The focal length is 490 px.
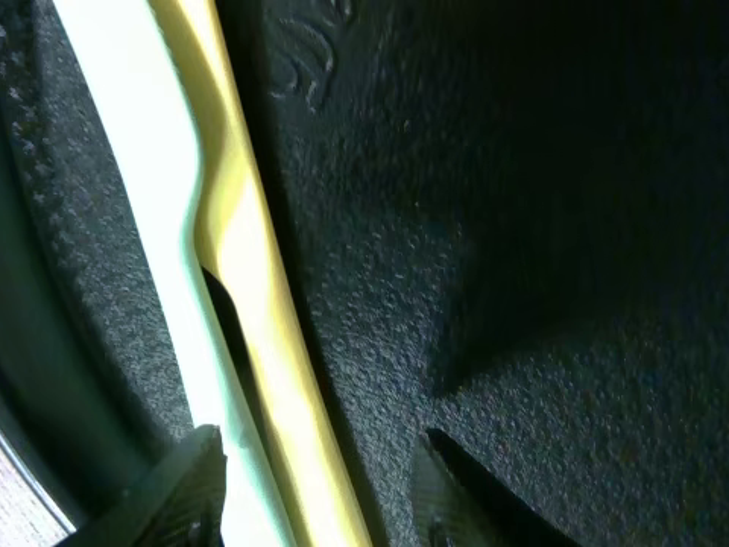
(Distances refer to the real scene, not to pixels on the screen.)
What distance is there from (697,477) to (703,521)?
0.041 ft

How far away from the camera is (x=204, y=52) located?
84mm

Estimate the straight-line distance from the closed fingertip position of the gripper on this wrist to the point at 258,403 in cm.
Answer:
2.1

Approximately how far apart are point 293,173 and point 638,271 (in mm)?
68

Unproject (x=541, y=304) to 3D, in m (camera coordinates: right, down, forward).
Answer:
(0.035, 0.006, 0.102)

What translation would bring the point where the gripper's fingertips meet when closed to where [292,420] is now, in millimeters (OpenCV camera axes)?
(-7, -2, 14)

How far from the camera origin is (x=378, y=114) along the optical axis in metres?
0.091

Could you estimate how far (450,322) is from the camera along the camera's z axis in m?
0.104

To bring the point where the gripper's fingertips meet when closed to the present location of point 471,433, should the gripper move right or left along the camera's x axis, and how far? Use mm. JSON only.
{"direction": "right", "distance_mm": 33}

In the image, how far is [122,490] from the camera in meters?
0.111

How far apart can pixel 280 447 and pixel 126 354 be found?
0.041 meters

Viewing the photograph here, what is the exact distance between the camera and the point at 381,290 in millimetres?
102

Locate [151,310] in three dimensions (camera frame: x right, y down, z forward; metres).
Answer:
(-0.047, 0.008, 0.104)

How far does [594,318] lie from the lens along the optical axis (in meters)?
0.102

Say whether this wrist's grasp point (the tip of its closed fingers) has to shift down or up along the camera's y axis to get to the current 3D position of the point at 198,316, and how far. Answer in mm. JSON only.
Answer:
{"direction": "up", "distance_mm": 25}

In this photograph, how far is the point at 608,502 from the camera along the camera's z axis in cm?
11.7

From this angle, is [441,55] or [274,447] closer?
[441,55]

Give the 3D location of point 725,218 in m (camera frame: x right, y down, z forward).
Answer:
(0.064, -0.010, 0.094)

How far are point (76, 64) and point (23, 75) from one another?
0.012 metres

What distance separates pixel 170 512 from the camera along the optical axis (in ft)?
0.206

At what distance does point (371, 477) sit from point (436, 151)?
0.077m

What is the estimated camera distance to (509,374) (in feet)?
0.351

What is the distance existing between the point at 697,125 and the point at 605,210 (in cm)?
2.0

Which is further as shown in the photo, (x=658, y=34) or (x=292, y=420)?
(x=292, y=420)

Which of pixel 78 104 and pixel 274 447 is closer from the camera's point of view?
pixel 78 104
